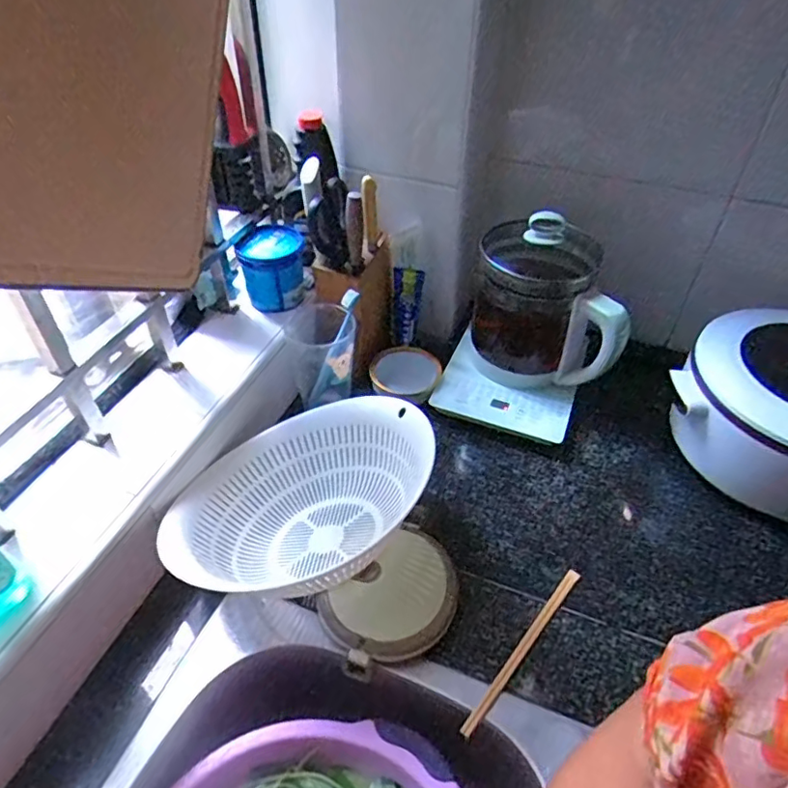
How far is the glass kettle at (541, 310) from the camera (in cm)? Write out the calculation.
Opposite edges: (544, 210), (544, 387)
Physical size ≈ 23.6 cm
Apparent size = 387 - 210 = 177 px
Focal length ≈ 580 px
Depth = focal length * physical size / apparent size = 580 * 23.6 / 177 = 77.3 cm
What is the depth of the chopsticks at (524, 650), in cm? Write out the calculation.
Opposite edges: (576, 571), (462, 736)
Physical size ≈ 20.0 cm
Apparent size = sqrt((576 - 462)^2 + (736 - 571)^2) = 201 px
Depth = focal length * physical size / apparent size = 580 * 20.0 / 201 = 57.7 cm
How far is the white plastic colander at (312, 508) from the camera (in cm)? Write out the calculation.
Opposite edges: (164, 568), (429, 419)
Physical size ≈ 32.8 cm
Apparent size = sqrt((429 - 164)^2 + (568 - 419)^2) = 304 px
Depth = focal length * physical size / apparent size = 580 * 32.8 / 304 = 62.6 cm
